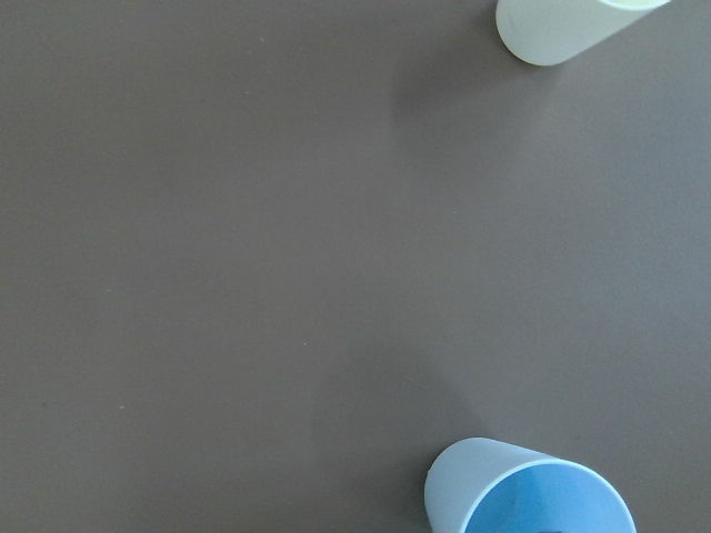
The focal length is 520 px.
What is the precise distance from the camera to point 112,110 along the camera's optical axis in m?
0.275

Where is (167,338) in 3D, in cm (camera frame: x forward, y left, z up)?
(26.8, 9.8, -3.6)

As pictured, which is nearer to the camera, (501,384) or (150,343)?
(150,343)

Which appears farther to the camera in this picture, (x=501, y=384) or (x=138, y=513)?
(x=501, y=384)

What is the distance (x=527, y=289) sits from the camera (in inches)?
11.72

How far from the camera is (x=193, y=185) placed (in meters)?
0.277

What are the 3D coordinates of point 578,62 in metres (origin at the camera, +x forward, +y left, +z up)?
(0.316, -0.136, 0.127)

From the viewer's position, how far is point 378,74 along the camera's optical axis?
29.7 cm

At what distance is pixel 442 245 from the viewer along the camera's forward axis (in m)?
0.293

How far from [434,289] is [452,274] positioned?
0.52 inches

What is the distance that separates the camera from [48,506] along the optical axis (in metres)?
0.253

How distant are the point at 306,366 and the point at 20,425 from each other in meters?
0.143

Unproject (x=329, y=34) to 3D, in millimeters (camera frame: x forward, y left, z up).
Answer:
(295, 15, 134)

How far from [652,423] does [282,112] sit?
10.95 inches

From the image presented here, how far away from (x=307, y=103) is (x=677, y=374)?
0.880 feet

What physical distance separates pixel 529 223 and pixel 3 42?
0.994 ft

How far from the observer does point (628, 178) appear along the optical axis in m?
0.313

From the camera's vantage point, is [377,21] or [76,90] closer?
[76,90]

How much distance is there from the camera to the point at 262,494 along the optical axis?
0.268m

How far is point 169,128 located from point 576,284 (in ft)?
0.805

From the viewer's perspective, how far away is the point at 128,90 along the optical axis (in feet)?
0.908
